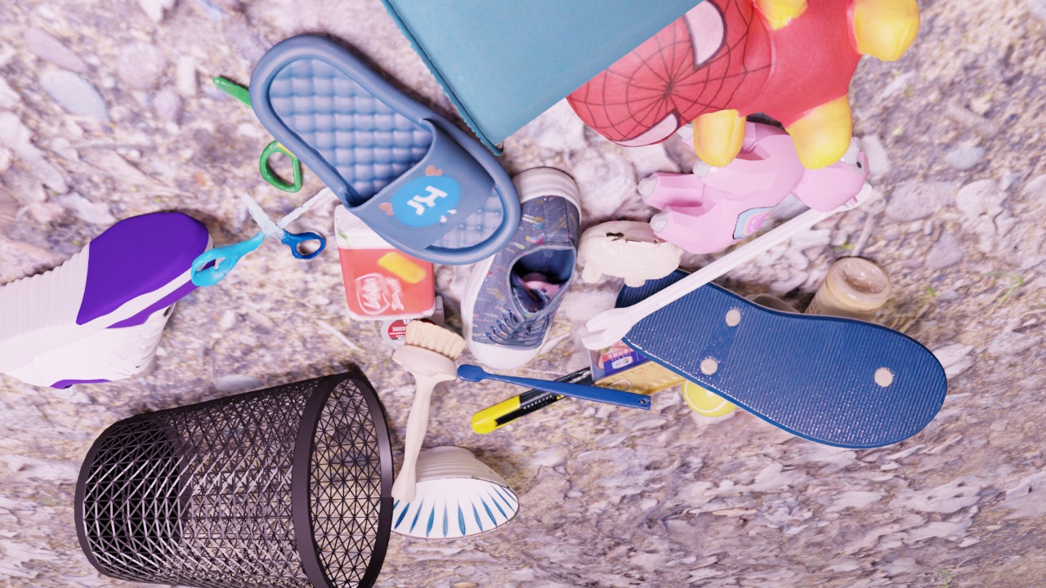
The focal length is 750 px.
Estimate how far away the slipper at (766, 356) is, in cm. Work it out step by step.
Edge pixels: (631, 330), (942, 406)
Physical size across the view ≈ 29.2 cm
Size in pixels = √((942 - 631)² + (406 - 330)²) = 320 px
Distance = focal length · physical size / size in pixels = 750 · 29.2 / 320 = 68.4 cm
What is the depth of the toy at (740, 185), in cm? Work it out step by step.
Edge pixels: (651, 228), (864, 153)
Physical size across the view ≈ 17.4 cm
Size in pixels = √((864 - 651)² + (228 - 153)²) = 226 px
Distance = focal length · physical size / size in pixels = 750 · 17.4 / 226 = 57.7 cm
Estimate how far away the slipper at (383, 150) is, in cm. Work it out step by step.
Edge pixels: (256, 64), (508, 242)
Physical size across the view ≈ 21.4 cm
Size in pixels = √((508 - 256)² + (242 - 64)²) = 309 px
Distance = focal length · physical size / size in pixels = 750 · 21.4 / 309 = 51.9 cm
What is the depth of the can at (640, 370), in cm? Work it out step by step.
Edge pixels: (591, 362), (685, 379)
Physical size across the view ≈ 9.6 cm
Size in pixels = √((685 - 591)² + (379 - 362)²) = 96 px
Distance = focal length · physical size / size in pixels = 750 · 9.6 / 96 = 75.0 cm
